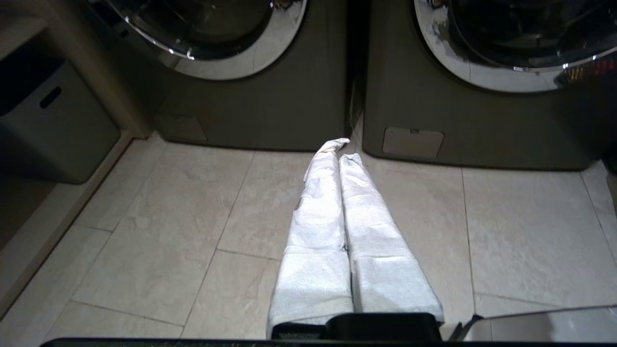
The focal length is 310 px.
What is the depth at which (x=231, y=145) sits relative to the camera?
3.452ft

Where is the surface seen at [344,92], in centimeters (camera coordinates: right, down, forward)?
(9.4, -23.0, 85.0)

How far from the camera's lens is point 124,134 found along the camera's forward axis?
110.4 cm

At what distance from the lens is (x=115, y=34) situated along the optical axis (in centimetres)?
78.1

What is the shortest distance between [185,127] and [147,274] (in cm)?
46.7

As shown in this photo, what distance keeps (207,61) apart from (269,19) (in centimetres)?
20.2

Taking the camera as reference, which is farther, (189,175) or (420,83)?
(189,175)

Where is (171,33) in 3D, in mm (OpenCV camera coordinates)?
(-340, -351, 765)

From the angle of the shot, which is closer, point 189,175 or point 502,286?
point 502,286

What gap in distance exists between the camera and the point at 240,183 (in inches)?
38.71

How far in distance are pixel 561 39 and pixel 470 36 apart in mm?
184

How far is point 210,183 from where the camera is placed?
994 mm

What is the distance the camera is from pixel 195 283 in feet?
2.656

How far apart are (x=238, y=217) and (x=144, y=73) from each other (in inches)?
18.93

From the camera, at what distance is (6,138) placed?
0.799m

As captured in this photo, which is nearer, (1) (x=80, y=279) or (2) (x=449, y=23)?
(2) (x=449, y=23)

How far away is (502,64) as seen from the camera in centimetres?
66.9

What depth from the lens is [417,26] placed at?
2.100 feet

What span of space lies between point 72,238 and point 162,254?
301mm

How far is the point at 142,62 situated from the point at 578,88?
1.059m

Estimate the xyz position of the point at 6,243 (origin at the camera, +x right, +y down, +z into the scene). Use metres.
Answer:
(-0.870, 0.189, 0.889)
